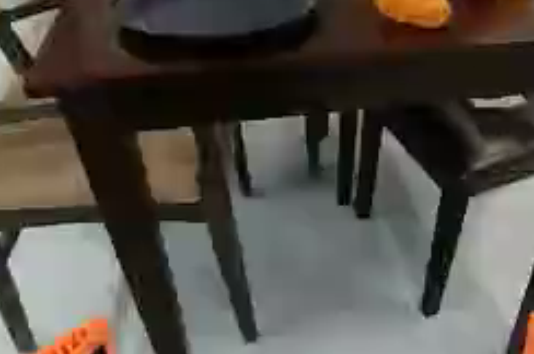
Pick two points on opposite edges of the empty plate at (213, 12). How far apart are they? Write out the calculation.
Actual span ≈ 23.2 cm
Edges: (117, 17), (316, 7)
Span in pixels = √((316 - 117)² + (17 - 7)²) = 199 px
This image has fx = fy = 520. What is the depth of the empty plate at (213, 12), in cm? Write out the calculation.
Depth = focal length · actual span / span in pixels = 520 · 23.2 / 199 = 60.6 cm
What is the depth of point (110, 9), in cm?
65.3
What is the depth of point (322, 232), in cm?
134.0
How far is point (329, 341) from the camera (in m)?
1.10
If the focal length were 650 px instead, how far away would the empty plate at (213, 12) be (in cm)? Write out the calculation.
Depth = focal length · actual span / span in pixels = 650 · 23.2 / 199 = 75.8 cm
